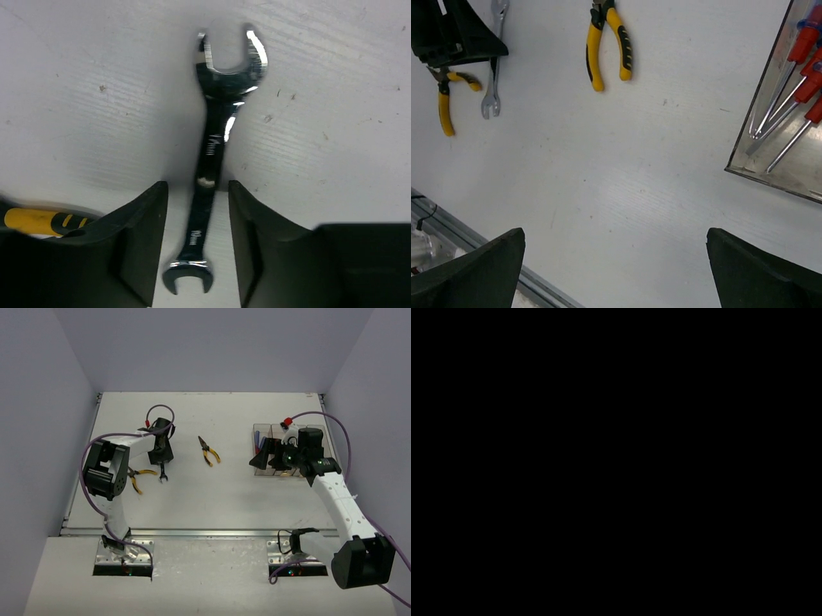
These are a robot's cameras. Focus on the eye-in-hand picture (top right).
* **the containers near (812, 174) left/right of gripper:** right
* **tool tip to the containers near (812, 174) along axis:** 9 cm
